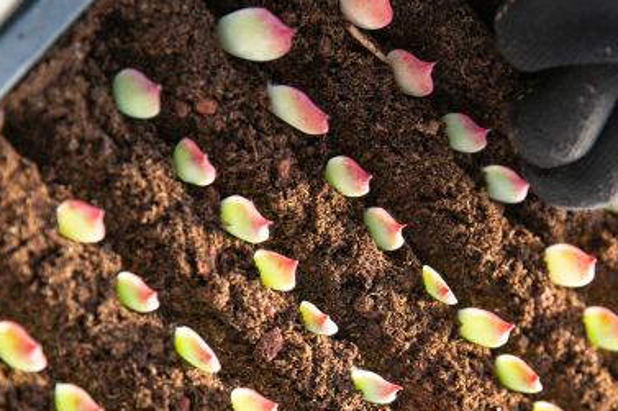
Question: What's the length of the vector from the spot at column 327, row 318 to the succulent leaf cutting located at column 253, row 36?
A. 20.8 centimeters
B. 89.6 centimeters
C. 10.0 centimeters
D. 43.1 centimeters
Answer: C

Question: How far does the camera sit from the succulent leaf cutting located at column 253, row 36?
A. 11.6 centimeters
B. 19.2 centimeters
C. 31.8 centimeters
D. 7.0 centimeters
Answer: C

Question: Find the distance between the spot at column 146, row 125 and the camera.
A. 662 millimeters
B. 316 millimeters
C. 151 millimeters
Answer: B

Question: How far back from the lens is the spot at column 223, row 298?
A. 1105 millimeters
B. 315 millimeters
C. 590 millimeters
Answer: B

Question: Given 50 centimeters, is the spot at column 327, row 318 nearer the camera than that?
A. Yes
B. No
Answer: A

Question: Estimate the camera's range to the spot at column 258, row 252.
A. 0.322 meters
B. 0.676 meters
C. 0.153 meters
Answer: A

